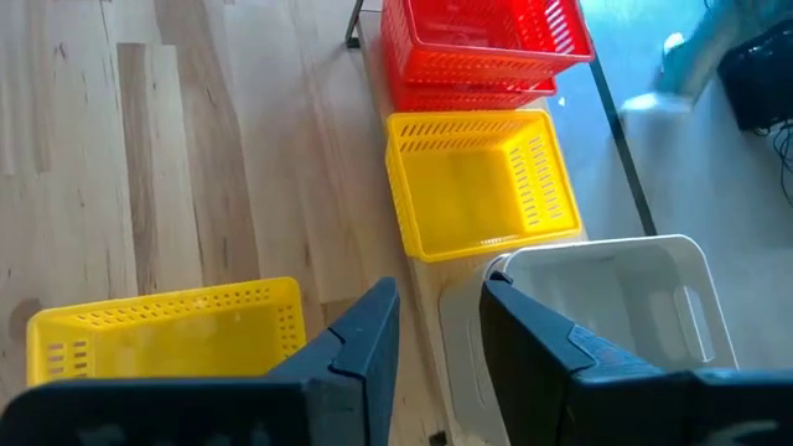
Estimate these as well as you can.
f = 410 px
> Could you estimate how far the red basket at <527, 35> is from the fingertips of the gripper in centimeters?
43.0
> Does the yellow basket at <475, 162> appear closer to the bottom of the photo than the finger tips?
no
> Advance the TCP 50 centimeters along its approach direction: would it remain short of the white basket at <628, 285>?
no
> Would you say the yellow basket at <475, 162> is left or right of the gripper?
right
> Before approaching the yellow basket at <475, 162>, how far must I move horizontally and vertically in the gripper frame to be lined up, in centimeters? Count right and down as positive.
(6.6, 3.5)
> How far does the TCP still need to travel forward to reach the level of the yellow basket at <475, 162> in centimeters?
33.6
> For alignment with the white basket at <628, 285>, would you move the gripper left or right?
right
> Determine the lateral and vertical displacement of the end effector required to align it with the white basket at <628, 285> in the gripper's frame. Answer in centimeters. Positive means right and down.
(20.3, 13.2)
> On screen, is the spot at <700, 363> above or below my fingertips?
below
